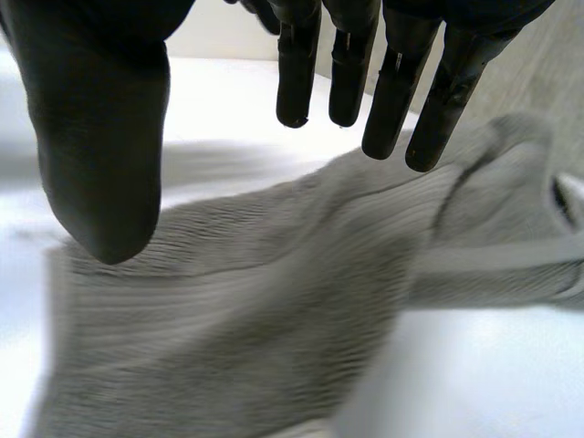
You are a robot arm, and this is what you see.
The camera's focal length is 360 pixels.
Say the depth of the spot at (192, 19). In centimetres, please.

The spot at (192, 19) sits about 72.6 cm away.

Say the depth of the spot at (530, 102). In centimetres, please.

The spot at (530, 102) sits about 57.6 cm away.

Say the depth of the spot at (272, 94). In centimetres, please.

The spot at (272, 94) sits about 61.9 cm away.

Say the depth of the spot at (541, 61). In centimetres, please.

The spot at (541, 61) sits about 55.2 cm away.

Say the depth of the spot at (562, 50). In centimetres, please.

The spot at (562, 50) sits about 53.2 cm away.

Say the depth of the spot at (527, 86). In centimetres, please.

The spot at (527, 86) sits about 57.3 cm away.

